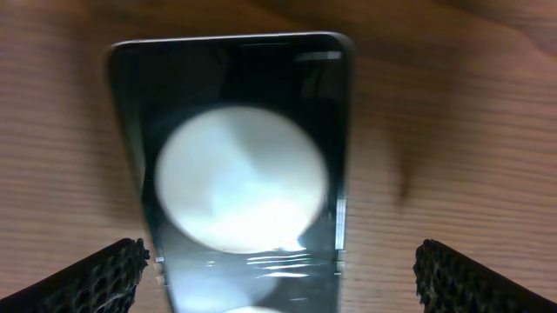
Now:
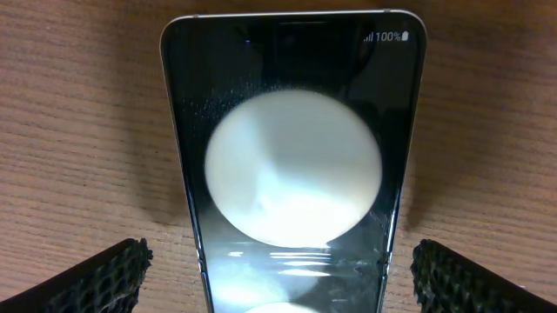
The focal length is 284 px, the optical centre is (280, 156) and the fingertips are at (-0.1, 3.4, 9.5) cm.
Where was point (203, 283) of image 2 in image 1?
[165, 296]
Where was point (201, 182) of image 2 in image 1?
[154, 194]
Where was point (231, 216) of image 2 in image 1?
[187, 226]
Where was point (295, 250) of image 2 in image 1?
[251, 255]
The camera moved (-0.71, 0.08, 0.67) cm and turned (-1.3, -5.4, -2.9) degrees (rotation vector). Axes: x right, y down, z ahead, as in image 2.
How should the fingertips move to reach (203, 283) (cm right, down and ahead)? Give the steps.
Match in image 1: (165, 296)
Lens distortion: small
Without the rotation = (165, 296) rotated by (1.3, 5.4, 2.9) degrees = (190, 279)
Parallax in x = 190 − 203 = -13 px
Pixels from centre = 190 − 280 = -90 px
Depth = (focal length × move right − pixels from centre × move ahead) ÷ parallax = (284 × (-0.71) − (-90) × 0.67) ÷ (-13) = (-201.64 − (-60.3)) ÷ (-13) = -141.34 ÷ (-13) = 10.9 cm
Right of the camera = (x − centre x) × depth ÷ focal length = (203 − 280) × 10.9 ÷ 284 = -3.0 cm
Down from the camera = (y − centre y) × depth ÷ focal length = (283 − 156) × 10.9 ÷ 284 = 4.9 cm
From the fingertips = (right, down, depth) − fingertips = (-3.0, 4.9, 10.9) − (-0.1, 3.4, 9.5) = (-2.9, 1.5, 1.4) cm
Between the fingers? no
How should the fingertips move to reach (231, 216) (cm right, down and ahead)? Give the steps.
Match in image 1: (187, 226)
Lens distortion: small
Without the rotation = (187, 226) rotated by (1.3, 5.4, 2.9) degrees = (213, 213)
Parallax in x = 213 − 231 = -18 px
Pixels from centre = 213 − 280 = -67 px
Depth = (focal length × move right − pixels from centre × move ahead) ÷ parallax = (284 × (-0.71) − (-67) × 0.67) ÷ (-18) = (-201.64 − (-44.89)) ÷ (-18) = -156.75 ÷ (-18) = 8.7 cm
Right of the camera = (x − centre x) × depth ÷ focal length = (231 − 280) × 8.7 ÷ 284 = -1.5 cm
Down from the camera = (y − centre y) × depth ÷ focal length = (216 − 156) × 8.7 ÷ 284 = 1.8 cm
From the fingertips = (right, down, depth) − fingertips = (-1.5, 1.8, 8.7) − (-0.1, 3.4, 9.5) = (-1.4, -1.6, -0.8) cm
Between the fingers? maybe
